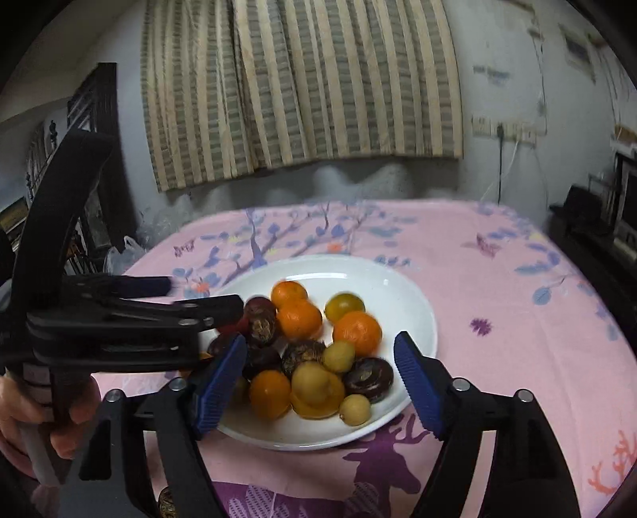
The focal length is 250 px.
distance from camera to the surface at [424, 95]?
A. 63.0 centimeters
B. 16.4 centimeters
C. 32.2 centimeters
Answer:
A. 63.0 centimeters
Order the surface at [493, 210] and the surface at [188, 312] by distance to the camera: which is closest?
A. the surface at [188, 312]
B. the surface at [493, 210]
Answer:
A. the surface at [188, 312]
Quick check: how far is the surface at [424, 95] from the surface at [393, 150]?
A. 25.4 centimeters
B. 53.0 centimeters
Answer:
A. 25.4 centimeters
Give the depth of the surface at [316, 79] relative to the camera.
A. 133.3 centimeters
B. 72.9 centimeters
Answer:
B. 72.9 centimeters
